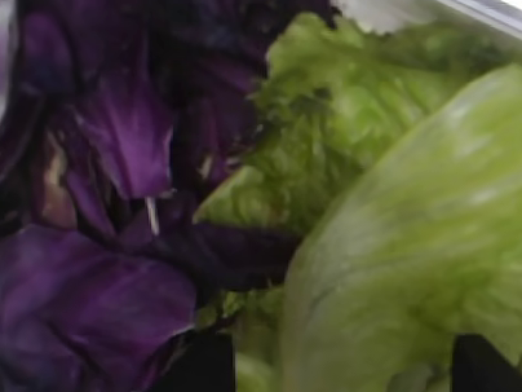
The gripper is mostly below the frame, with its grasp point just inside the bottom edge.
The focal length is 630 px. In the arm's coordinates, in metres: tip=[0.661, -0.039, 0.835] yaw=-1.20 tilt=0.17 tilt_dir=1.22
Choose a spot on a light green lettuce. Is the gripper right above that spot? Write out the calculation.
Light green lettuce: pixel (445, 255)
Where the gripper would land: (350, 354)
Error right in the image: about 0.019 m
Error up in the image: about 0.023 m
Image right, in the arm's axes = (cos(yaw), sin(yaw)) = (cos(-1.20), sin(-1.20)) = (0.362, -0.932)
Image up, in the arm's axes = (-sin(yaw), cos(yaw)) = (0.932, 0.362)
Move = error right * image right + error up * image up = 0.019 * (0.362, -0.932) + 0.023 * (0.932, 0.362) = (0.028, -0.009) m
Goal = tip + move = (0.661, -0.039) + (0.028, -0.009) = (0.689, -0.048) m
Length of the move = sqrt(0.028^2 + (-0.009)^2) = 0.029 m
Lined up (within 0.02 m)? 0.029 >= 0.02, so no
